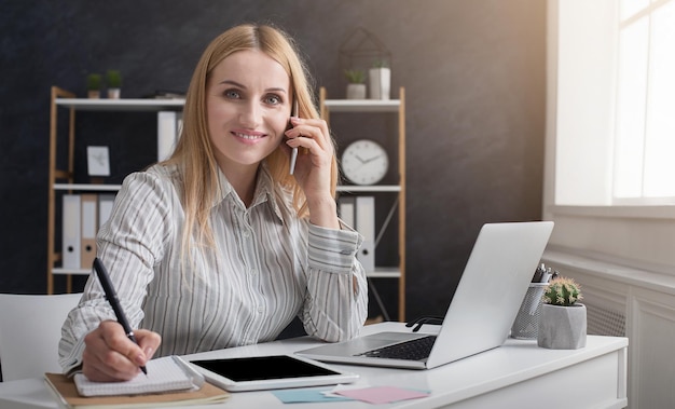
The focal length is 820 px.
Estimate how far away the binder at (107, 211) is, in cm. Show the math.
Endpoints: (101, 195), (98, 229)
Real size ≈ 16.8 cm
Size in the image = √((101 − 98)² + (229 − 195)²) = 34 px
Distance from the camera = focal length × real size ÷ size in the image = 820 × 16.8 ÷ 34 = 405.2 cm
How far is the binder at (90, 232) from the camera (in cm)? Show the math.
Endpoints: (89, 194), (88, 270)
Real size ≈ 37.3 cm
Size in the image = √((89 − 88)² + (270 − 194)²) = 76 px
Distance from the camera = focal length × real size ÷ size in the image = 820 × 37.3 ÷ 76 = 402.4 cm
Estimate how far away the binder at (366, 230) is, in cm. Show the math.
Endpoints: (366, 196), (368, 273)
Real size ≈ 38.1 cm
Size in the image = √((368 − 366)² + (273 − 196)²) = 77 px
Distance from the camera = focal length × real size ÷ size in the image = 820 × 38.1 ÷ 77 = 405.7 cm
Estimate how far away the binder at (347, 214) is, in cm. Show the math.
Endpoints: (346, 196), (347, 225)
Real size ≈ 14.5 cm
Size in the image = √((347 − 346)² + (225 − 196)²) = 29 px
Distance from the camera = focal length × real size ÷ size in the image = 820 × 14.5 ÷ 29 = 410.0 cm
